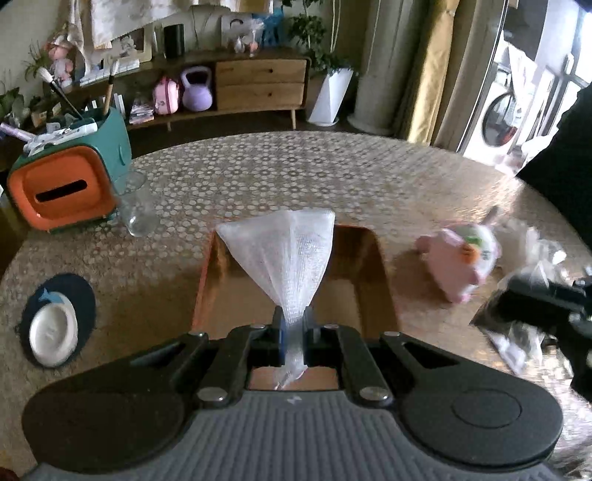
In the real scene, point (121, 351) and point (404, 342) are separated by 287 millimeters, point to point.
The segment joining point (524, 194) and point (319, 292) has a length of 678 millimeters.
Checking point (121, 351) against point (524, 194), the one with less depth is point (121, 351).
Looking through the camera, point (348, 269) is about 341 millimeters away.
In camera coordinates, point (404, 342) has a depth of 87 millimeters.
